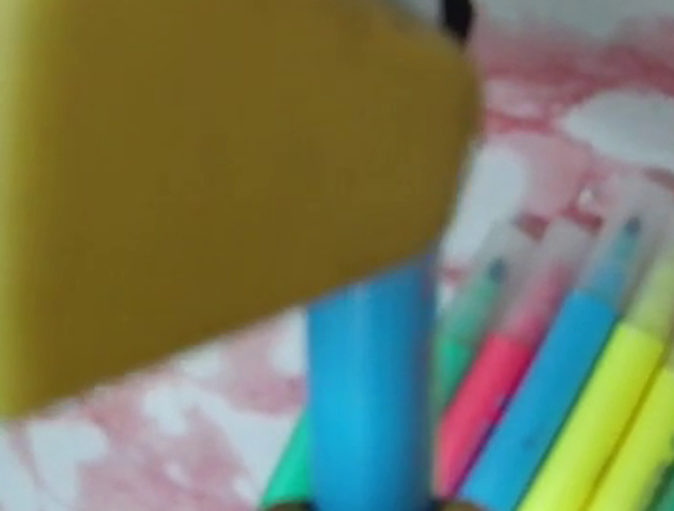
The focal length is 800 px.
Question: how far between point (187, 472) and point (471, 204)
1: 25 centimeters
2: 13 centimeters
Answer: 2

Question: If I'm looking through this camera, how far away is point (308, 442)?
1: 2 centimeters
2: 1 centimeter
3: 4 centimeters
4: 9 centimeters
Answer: 4

Question: Say which is more distant from the camera: point (471, 204) or point (429, 208).
1: point (471, 204)
2: point (429, 208)
Answer: 1

Question: I need to know: is point (187, 472) over 13 centimeters from the camera?
1: No
2: Yes
Answer: 2

Question: I'd like the distance from the camera to point (622, 32).
1: 49 centimeters
2: 22 centimeters
Answer: 2

